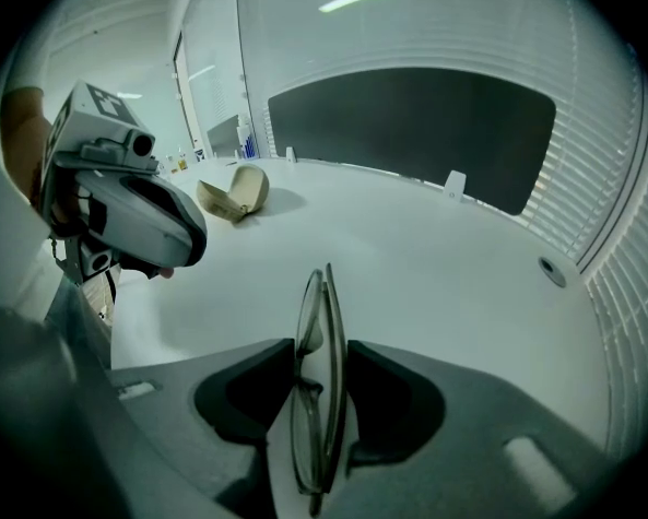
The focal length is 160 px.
Distance from camera: which is greater, the spot at [177, 209] or the spot at [451, 326]?
Probably the spot at [451, 326].
Less than 28 centimetres from the camera: is that where the spot at [280, 272] is? Write 1 for yes and 0 for no.
1
How far does the spot at [455, 138] lie from the point of view of this shot?
About 22.0 centimetres.
distance from camera to the spot at [316, 210]?
It's roughly 27.0 centimetres from the lens.
